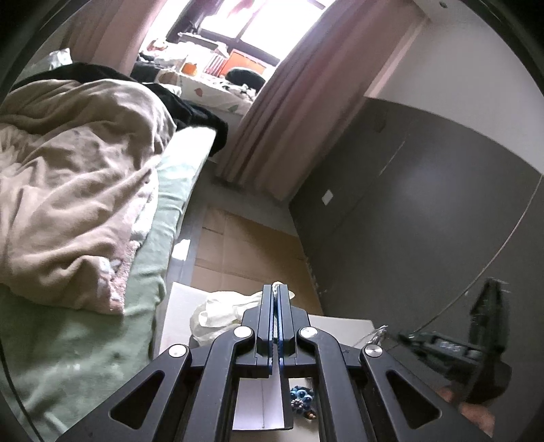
Operator: Camera-to-spot at <294, 367> range?
1) 1.4 inches
2) 2.6 inches
3) 0.7 inches
Robot: 2
Operator: depth from camera for the spot at <354, 194>
1) 44.4 inches
2) 28.0 inches
Robot: 1
Operator: What depth does the camera see the spot at <309, 194> at?
1) 130.2 inches
2) 61.6 inches
Robot: 2
Operator: does the camera sit more than 19 inches from the spot at <232, 249>
1) Yes
2) No
Robot: 1
Operator: Give an estimate of the distance between the spot at <309, 194> and the spot at <157, 168>.
1) 98.2 inches
2) 49.2 inches
3) 34.9 inches
4) 69.5 inches
Robot: 2
Operator: What is the distance between the camera and the spot at <376, 160>?
1) 79.2 inches
2) 40.6 inches
Robot: 2
Operator: What distance is there between the spot at <354, 194> and the spot at <192, 102>?
1) 20.6 inches
2) 48.9 inches
3) 31.7 inches
Robot: 2
